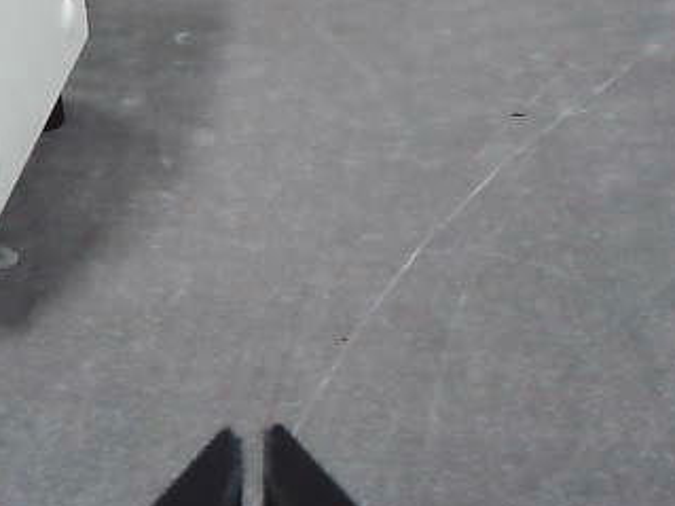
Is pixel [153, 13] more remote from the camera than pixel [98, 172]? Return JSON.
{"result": true}
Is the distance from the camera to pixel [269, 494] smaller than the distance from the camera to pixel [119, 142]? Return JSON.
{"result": true}
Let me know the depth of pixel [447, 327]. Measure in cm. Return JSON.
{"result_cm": 32.7}
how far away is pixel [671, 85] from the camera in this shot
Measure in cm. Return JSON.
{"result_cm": 48.9}
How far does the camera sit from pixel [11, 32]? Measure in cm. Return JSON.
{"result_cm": 31.9}
